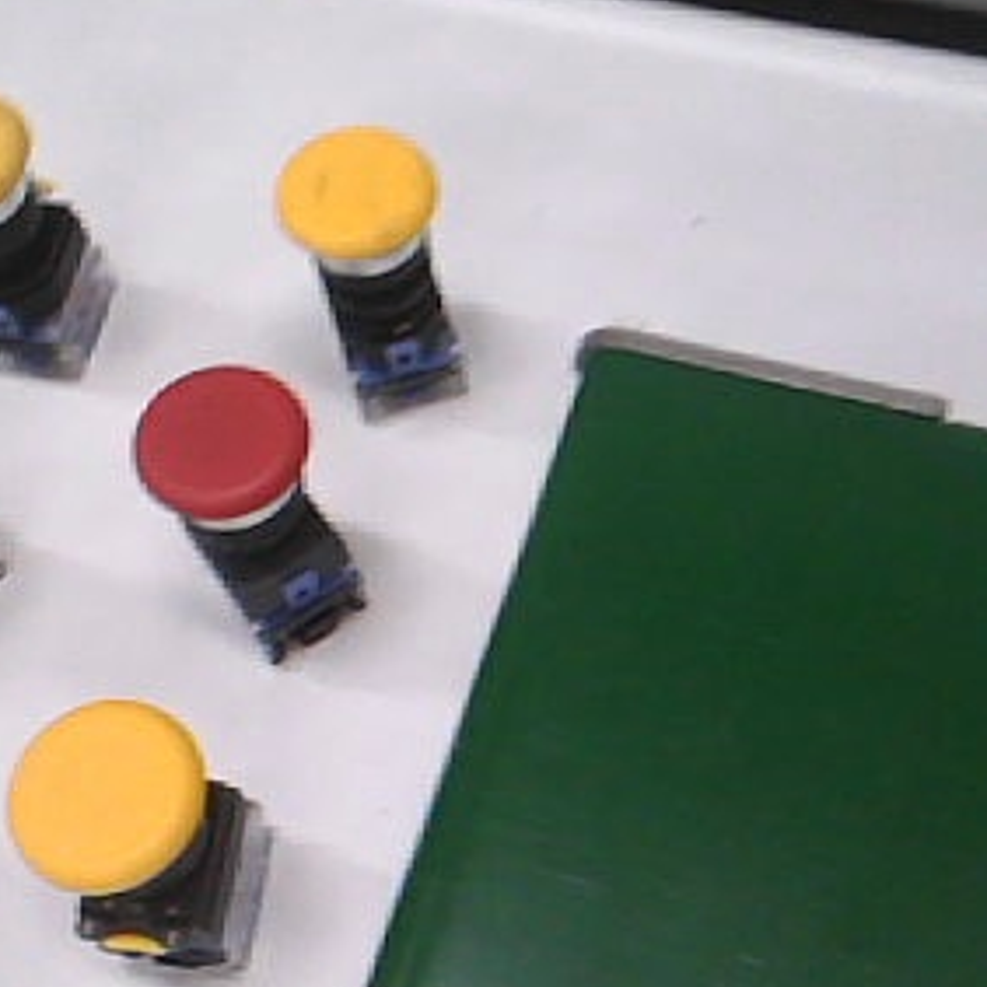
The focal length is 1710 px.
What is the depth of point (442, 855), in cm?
32.3
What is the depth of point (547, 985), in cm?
31.0
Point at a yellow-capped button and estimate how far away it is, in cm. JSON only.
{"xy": [362, 183], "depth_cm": 39.3}
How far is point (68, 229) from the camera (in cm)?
44.5
